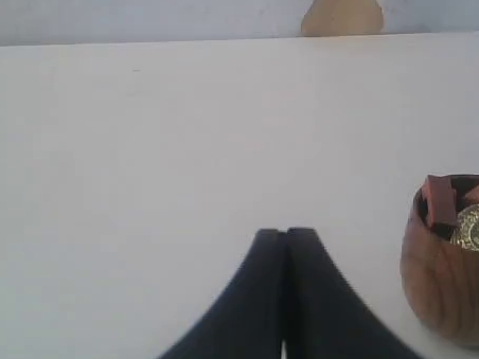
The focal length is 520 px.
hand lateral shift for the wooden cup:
9.6 centimetres to the right.
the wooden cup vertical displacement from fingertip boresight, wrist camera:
10.4 centimetres down.
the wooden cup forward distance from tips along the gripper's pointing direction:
11.3 centimetres.
